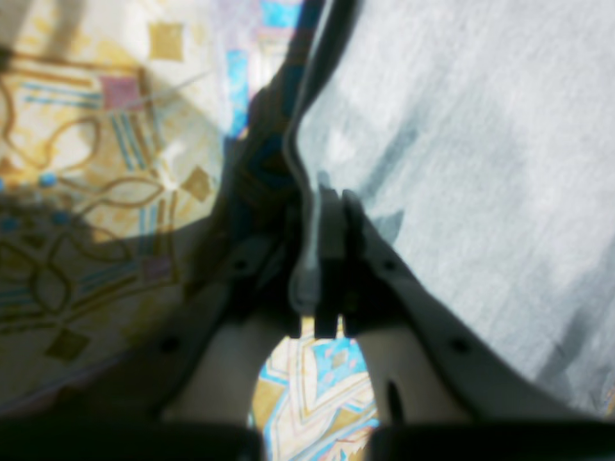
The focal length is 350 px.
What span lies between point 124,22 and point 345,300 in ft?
0.28

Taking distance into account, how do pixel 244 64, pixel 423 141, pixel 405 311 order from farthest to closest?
pixel 423 141 > pixel 244 64 > pixel 405 311

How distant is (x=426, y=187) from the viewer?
0.15 m

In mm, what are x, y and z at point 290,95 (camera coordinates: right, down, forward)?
(-5, -40, 103)

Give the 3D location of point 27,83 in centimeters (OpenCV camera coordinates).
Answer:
(-5.7, -3.0, 7.3)

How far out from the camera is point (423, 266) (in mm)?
166

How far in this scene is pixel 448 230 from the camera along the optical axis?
168mm

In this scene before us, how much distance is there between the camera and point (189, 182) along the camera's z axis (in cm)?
9.5

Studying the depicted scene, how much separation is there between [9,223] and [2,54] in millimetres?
34

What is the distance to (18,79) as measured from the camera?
7.2 centimetres

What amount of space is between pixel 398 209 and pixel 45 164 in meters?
0.12

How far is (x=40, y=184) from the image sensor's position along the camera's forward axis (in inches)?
3.10

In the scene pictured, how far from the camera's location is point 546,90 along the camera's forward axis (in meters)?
0.17

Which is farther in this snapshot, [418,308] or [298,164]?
[298,164]

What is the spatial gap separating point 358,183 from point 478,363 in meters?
0.08

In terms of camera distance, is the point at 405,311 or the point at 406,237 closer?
the point at 405,311

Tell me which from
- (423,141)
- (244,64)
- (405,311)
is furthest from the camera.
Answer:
(423,141)

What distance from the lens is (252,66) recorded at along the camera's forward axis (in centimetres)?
9.5

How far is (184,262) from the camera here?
0.10 metres

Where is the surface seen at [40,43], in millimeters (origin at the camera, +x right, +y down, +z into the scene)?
(-53, -38, 72)

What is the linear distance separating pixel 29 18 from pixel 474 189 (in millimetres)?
169

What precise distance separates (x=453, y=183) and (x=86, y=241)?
0.14 m
